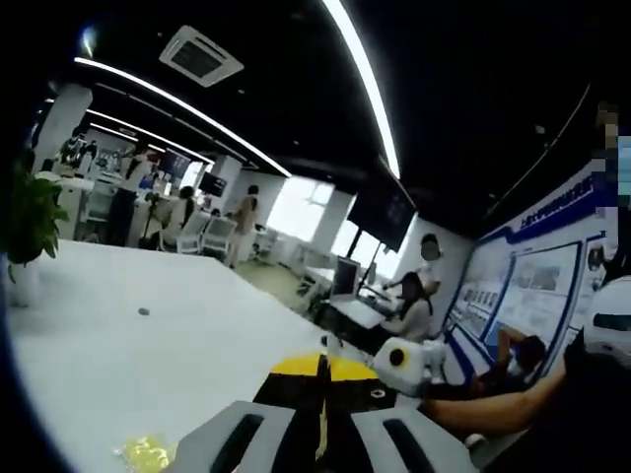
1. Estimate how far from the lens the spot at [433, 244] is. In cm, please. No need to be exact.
211 centimetres or so.
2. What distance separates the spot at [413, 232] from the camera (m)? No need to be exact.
Close to 4.49 metres.
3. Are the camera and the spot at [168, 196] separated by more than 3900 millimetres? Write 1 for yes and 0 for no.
0
